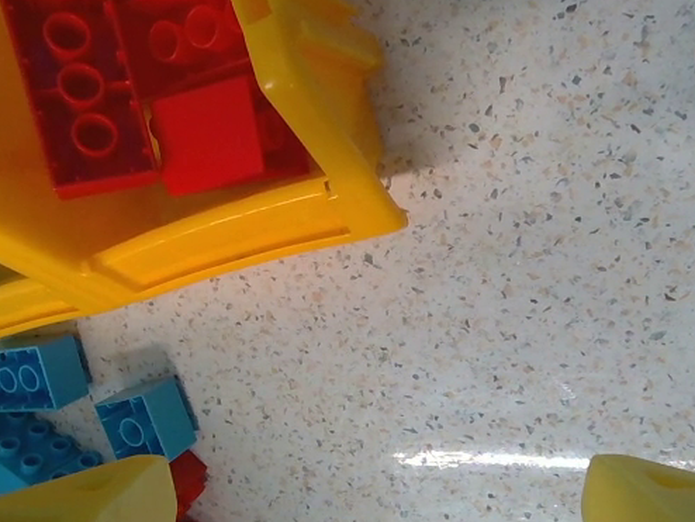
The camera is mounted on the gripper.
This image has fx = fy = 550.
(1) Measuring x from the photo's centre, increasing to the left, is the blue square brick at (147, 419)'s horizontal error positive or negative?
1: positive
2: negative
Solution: 1: positive
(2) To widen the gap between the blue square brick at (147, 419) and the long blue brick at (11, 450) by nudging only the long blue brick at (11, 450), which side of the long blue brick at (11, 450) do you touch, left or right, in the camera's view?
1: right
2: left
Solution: 1: right
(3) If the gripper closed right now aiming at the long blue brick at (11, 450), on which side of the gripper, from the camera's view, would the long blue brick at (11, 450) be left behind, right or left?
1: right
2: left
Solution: 2: left
